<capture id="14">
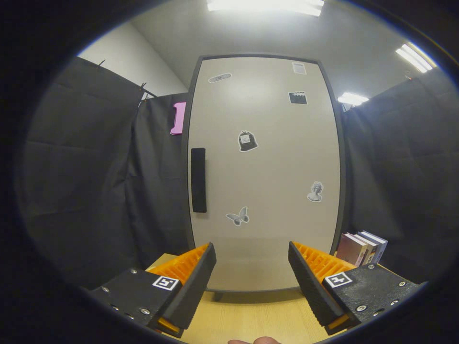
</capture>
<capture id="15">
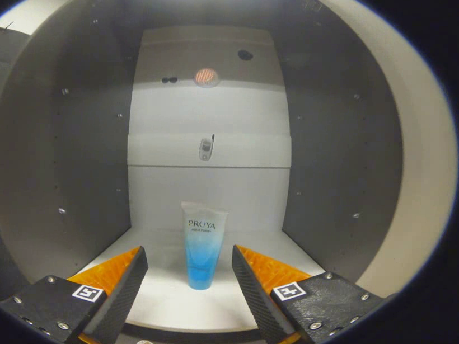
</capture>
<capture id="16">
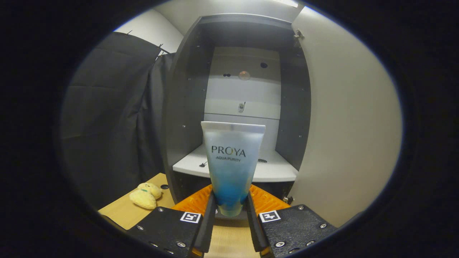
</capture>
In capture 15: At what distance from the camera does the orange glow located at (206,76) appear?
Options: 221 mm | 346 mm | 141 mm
346 mm
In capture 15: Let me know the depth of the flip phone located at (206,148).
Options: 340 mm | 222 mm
340 mm
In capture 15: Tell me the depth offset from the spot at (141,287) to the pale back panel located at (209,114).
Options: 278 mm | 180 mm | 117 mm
180 mm
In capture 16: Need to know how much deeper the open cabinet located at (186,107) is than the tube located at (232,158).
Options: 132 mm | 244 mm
244 mm
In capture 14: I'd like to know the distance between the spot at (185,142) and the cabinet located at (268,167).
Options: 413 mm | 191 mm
191 mm
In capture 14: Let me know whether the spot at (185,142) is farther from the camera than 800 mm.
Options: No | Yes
No
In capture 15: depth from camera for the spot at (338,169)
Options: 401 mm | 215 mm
215 mm
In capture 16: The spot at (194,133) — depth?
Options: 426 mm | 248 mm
426 mm
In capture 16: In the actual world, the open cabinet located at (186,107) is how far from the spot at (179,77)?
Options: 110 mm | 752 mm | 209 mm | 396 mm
110 mm
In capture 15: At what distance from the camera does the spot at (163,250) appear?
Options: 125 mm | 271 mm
271 mm
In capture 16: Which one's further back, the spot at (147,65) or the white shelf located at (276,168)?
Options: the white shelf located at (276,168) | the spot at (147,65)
the spot at (147,65)
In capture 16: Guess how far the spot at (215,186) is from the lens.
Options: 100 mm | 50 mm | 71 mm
100 mm
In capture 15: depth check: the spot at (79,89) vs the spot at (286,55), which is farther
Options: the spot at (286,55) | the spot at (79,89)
the spot at (286,55)
